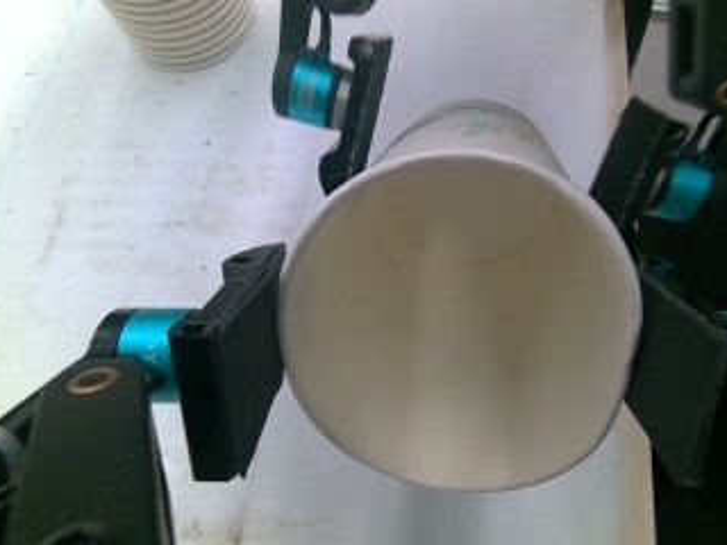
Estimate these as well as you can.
Question: In this image, is the cup at (462, 330) over 210 millimetres away from the camera? Format: JSON
Answer: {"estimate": false}

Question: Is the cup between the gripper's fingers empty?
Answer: Yes, it's empty.

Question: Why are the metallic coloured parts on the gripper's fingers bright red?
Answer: Those parts aren't red; they are a teal blue.

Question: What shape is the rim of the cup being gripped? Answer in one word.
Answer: Round

